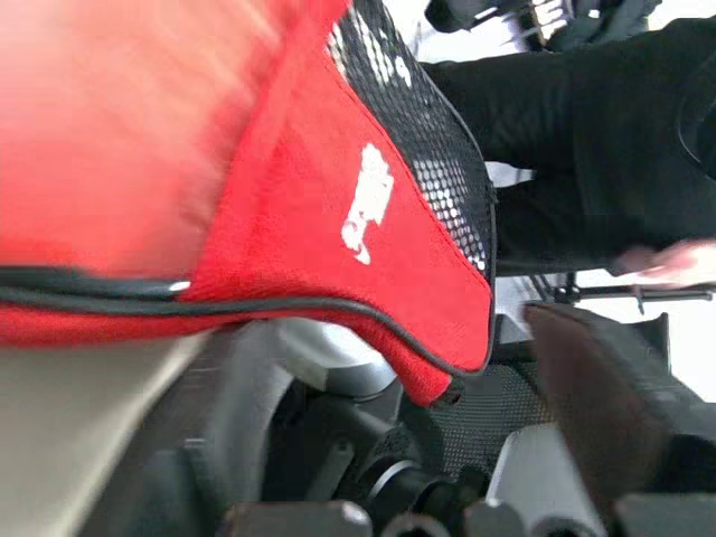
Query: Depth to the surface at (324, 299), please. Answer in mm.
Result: The surface at (324, 299) sits about 117 mm away.
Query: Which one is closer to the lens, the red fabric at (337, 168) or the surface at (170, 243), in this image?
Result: The surface at (170, 243) is closer.
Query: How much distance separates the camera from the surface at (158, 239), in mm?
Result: Looks like 96 mm.
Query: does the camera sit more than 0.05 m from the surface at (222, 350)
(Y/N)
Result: Y
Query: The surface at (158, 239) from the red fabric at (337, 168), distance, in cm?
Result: Approximately 5.8 cm.
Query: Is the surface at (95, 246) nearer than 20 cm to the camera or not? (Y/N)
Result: Y
